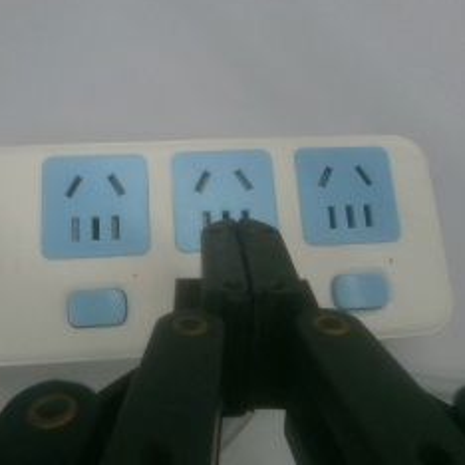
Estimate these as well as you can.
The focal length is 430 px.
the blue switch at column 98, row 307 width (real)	11 mm
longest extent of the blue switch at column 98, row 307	18 mm
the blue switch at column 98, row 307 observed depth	133 mm
